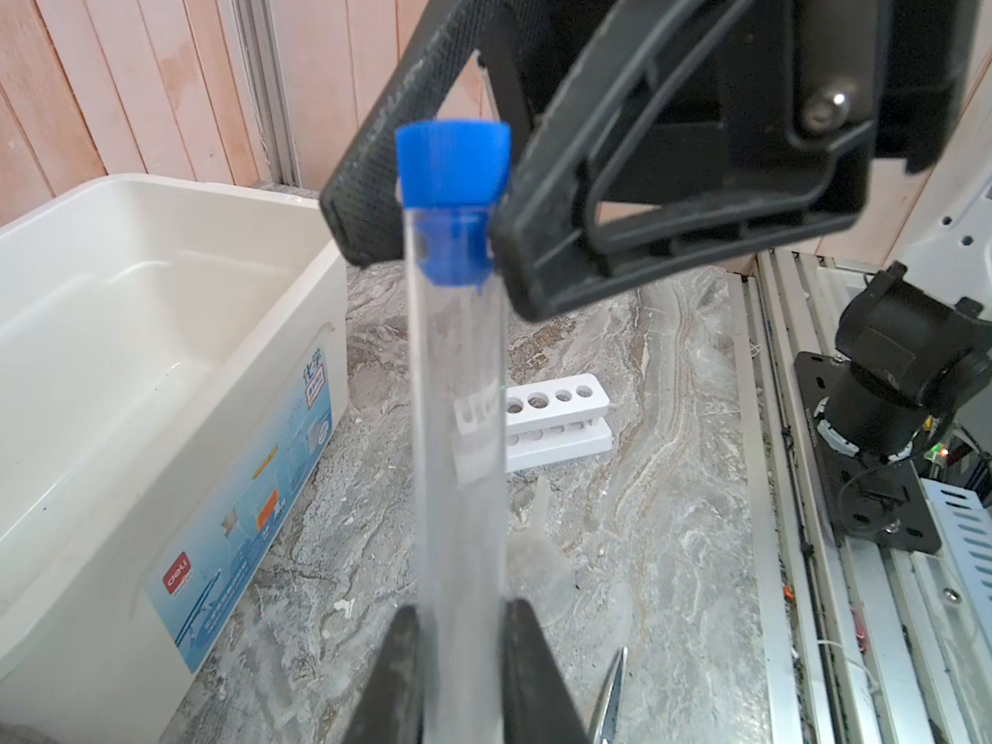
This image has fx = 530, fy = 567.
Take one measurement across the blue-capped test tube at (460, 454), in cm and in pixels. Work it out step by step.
Real size ≈ 1.4 cm
Edge pixels: (413, 454), (504, 454)
Size in pixels = 504 - 413 = 91 px
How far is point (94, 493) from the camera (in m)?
0.406
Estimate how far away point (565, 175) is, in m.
0.075
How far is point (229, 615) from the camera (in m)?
0.329
